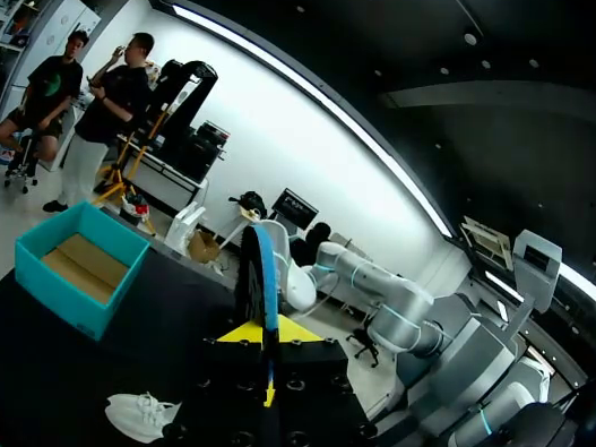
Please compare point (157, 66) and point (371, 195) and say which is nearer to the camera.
Closer: point (157, 66)

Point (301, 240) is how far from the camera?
Somewhere near 2.54 m.

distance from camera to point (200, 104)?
Estimated at 1.93 m.

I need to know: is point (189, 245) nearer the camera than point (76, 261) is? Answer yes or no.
no

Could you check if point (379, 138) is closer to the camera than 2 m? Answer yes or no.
no

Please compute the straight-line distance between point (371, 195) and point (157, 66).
Estimated: 3.69 m.

